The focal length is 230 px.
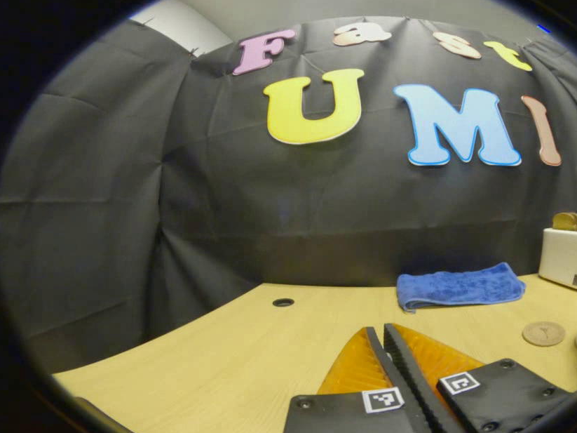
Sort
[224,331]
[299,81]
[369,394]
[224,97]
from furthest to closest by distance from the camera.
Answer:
1. [224,97]
2. [299,81]
3. [224,331]
4. [369,394]

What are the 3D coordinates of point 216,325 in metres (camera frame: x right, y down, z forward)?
(-0.161, 0.256, 0.402)

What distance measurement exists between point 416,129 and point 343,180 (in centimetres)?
29.0

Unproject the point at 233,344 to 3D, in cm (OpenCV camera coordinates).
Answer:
(-10.9, 25.4, 32.9)

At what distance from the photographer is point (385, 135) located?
57.3cm

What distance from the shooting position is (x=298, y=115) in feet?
2.192

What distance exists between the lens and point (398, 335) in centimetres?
10.3

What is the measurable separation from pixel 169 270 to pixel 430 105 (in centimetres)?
115.9

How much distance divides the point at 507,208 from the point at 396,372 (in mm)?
680

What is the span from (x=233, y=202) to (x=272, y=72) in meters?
0.628

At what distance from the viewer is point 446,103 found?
47.8 centimetres

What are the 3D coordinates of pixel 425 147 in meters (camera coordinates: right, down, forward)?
(0.379, -0.235, 0.519)

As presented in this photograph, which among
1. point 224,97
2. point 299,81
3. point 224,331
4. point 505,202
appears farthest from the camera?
point 224,97

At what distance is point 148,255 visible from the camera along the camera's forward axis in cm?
72.5

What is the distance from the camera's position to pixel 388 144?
570 millimetres

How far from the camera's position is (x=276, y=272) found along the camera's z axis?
0.708 meters

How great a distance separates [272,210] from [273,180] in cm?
10.7

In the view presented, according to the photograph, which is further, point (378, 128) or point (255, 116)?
point (255, 116)

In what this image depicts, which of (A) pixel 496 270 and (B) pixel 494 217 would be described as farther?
(B) pixel 494 217

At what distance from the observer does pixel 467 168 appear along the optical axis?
0.463 metres

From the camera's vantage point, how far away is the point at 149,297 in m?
0.688

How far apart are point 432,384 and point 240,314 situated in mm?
498

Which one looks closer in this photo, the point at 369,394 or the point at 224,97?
the point at 369,394
